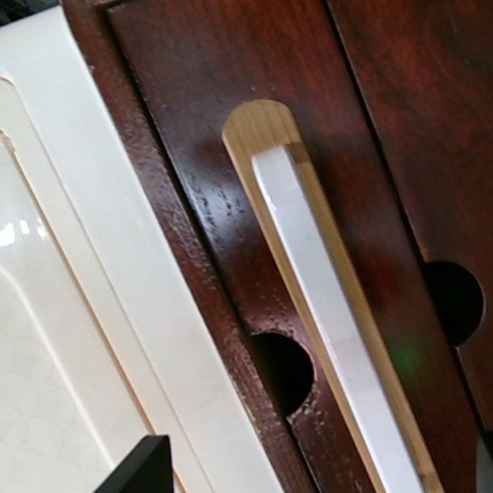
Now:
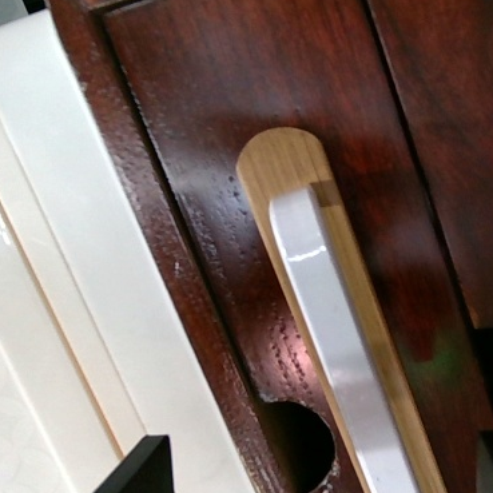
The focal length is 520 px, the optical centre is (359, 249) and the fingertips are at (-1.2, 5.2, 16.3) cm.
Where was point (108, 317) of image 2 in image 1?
[116, 265]
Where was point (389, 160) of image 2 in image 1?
[348, 125]
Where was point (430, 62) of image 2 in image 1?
[377, 43]
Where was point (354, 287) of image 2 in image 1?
[325, 230]
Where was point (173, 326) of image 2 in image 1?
[171, 270]
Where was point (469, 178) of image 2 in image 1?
[414, 137]
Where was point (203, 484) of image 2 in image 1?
[202, 409]
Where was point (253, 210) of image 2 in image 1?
[237, 168]
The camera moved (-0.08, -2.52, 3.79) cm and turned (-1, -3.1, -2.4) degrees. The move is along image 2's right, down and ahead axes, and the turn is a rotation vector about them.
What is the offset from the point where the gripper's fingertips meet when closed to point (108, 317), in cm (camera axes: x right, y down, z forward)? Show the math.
Match in image 1: (116, 265)
Lens distortion: small
With the camera's turn undone = (116, 265) rotated by (1, 3.1, 2.4) degrees = (149, 246)
Parallax in y = 246 - 317 = -71 px
Pixels from centre = 246 - 249 = -3 px
Depth = (focal length * move down - pixels from centre * move ahead) / parallax = (520 * (-2.52) - (-3) * 3.79) / (-71) = (-1310.4 - (-11.37)) / (-71) = -1299.03 / (-71) = 18.3 cm
Right of the camera = (x - centre x) * depth / focal length = (108 - 359) * 18.3 / 520 = -8.8 cm
Down from the camera = (y - centre y) * depth / focal length = (317 - 249) * 18.3 / 520 = 2.4 cm
From the fingertips = (right, down, depth) - fingertips = (-8.8, 2.4, 18.3) - (-1.2, 5.2, 16.3) = (-7.6, -2.8, 2.0) cm
Between the fingers? no
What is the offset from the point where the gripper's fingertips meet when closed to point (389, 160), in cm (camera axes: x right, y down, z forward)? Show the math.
Match in image 1: (348, 125)
Lens distortion: small
With the camera's turn undone = (348, 125) rotated by (1, 3.1, 2.4) degrees = (382, 116)
Parallax in y = 116 - 160 = -44 px
Pixels from centre = 116 - 249 = -133 px
Depth = (focal length * move down - pixels from centre * move ahead) / parallax = (520 * (-2.52) - (-133) * 3.79) / (-44) = (-1310.4 - (-504.07)) / (-44) = -806.33 / (-44) = 18.3 cm
Right of the camera = (x - centre x) * depth / focal length = (389 - 359) * 18.3 / 520 = 1.1 cm
Down from the camera = (y - centre y) * depth / focal length = (160 - 249) * 18.3 / 520 = -3.1 cm
From the fingertips = (right, down, depth) - fingertips = (1.1, -3.1, 18.3) - (-1.2, 5.2, 16.3) = (2.3, -8.3, 2.0) cm
Between the fingers? no
